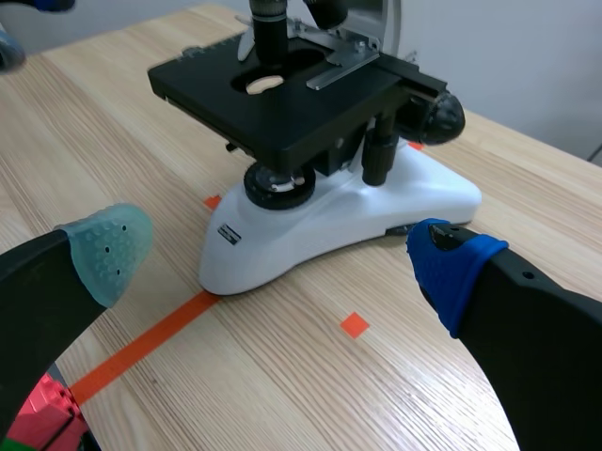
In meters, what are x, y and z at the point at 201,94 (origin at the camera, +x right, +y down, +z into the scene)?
(-0.069, -0.085, 0.242)

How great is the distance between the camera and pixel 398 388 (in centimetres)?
30.0

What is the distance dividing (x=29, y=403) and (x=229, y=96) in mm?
254

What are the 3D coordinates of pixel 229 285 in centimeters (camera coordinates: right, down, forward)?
(-7.1, 5.6, 33.6)

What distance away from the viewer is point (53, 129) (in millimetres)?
543

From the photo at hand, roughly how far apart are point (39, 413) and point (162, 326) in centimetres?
10.5

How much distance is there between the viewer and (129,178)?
1.537 ft

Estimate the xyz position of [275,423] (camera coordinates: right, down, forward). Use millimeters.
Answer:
(-25, 155, 283)

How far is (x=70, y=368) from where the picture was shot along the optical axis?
12.19 inches

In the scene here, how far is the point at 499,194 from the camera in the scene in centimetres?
45.6

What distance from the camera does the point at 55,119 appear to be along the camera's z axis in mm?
558

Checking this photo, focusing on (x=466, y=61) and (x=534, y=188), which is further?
(x=466, y=61)

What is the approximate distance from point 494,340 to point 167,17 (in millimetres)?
971

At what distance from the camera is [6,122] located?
0.56 metres

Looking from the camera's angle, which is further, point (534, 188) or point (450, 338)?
point (534, 188)

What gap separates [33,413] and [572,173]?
625mm

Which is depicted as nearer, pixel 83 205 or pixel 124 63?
pixel 83 205

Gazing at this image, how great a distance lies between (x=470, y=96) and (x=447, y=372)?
4.060 feet

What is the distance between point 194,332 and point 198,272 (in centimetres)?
5.5

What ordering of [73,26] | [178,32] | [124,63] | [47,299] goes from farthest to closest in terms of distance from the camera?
[73,26]
[178,32]
[124,63]
[47,299]

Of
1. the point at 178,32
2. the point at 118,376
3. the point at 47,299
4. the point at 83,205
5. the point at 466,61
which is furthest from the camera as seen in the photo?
the point at 466,61

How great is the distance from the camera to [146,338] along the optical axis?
327 millimetres

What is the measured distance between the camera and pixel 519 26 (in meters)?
1.08
